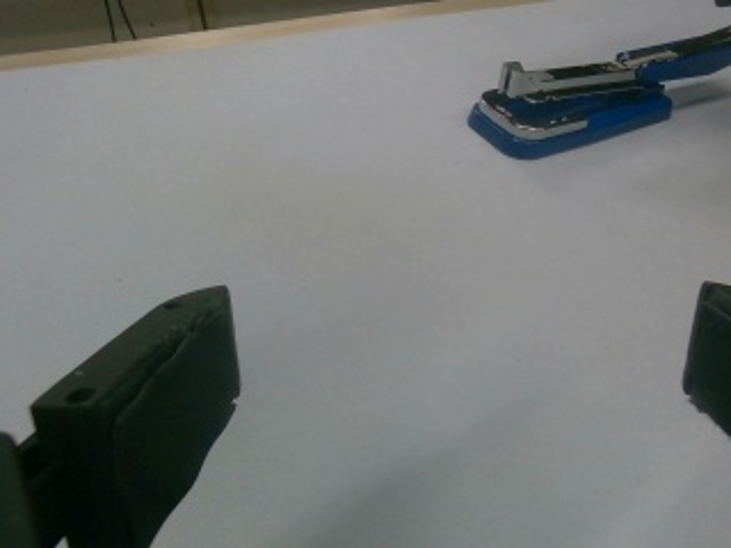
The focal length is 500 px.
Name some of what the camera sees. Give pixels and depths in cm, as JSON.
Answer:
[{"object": "stapler", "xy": [583, 101], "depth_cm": 28.1}]

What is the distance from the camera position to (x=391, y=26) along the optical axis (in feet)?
1.353

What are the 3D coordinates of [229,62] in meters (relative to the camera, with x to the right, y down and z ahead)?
(-0.093, -0.147, 0.354)

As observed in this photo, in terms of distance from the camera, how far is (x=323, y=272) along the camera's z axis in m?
0.205

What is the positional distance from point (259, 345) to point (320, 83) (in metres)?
0.217

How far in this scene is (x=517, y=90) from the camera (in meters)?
0.262

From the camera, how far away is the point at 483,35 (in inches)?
15.95

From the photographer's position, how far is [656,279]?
201mm

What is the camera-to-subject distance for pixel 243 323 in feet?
0.615

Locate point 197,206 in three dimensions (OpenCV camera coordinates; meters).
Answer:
(-0.077, -0.031, 0.237)

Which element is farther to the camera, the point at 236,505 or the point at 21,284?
the point at 21,284

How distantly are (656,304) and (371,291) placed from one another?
116mm

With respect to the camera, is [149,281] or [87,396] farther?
[149,281]

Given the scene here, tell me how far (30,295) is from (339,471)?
13.8 centimetres

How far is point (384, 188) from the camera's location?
24.8 centimetres

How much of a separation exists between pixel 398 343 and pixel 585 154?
174 mm

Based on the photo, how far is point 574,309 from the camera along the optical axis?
189mm
